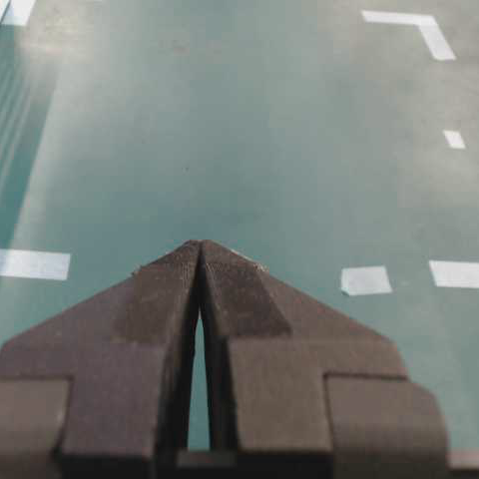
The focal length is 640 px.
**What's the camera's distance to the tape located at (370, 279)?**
33.1cm

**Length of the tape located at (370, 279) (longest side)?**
2.6cm

